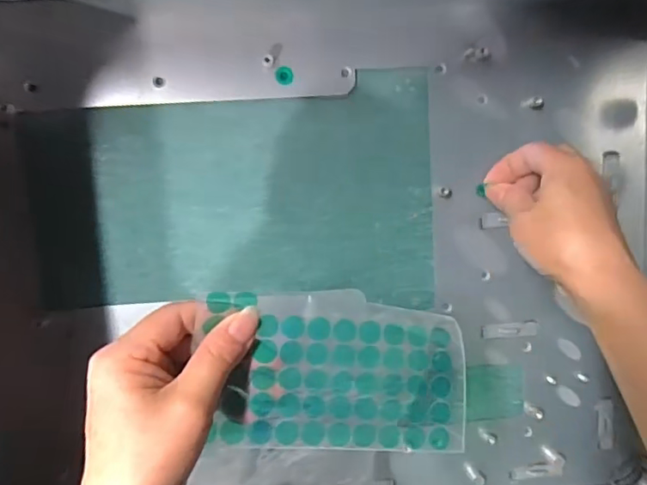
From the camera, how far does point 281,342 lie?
26.5 cm

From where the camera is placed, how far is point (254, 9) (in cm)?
34.5

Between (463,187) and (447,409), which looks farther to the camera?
(463,187)

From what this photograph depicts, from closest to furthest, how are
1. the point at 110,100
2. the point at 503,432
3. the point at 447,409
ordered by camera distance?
the point at 447,409 → the point at 110,100 → the point at 503,432

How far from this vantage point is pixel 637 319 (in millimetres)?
258

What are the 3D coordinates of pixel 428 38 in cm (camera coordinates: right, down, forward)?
(6.8, -13.2, 35.5)

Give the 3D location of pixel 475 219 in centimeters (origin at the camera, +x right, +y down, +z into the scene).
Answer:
(10.6, -1.6, 37.2)

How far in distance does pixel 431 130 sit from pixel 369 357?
17.4 centimetres

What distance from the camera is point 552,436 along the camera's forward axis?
0.390 meters

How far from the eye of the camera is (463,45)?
35.9 centimetres

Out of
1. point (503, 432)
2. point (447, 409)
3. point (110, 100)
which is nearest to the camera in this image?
point (447, 409)

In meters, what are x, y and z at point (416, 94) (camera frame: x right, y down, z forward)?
(0.062, -0.098, 0.364)

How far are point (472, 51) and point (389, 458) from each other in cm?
29.3

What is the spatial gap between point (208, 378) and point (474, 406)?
232 mm

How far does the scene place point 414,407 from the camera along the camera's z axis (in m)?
0.267

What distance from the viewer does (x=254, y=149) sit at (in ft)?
1.198

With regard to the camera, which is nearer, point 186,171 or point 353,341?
point 353,341

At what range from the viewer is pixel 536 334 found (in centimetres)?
38.2

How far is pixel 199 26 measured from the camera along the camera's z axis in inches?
13.61

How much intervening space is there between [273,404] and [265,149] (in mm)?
179

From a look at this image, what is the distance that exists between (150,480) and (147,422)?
0.076 feet

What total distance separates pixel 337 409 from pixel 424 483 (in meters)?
0.174
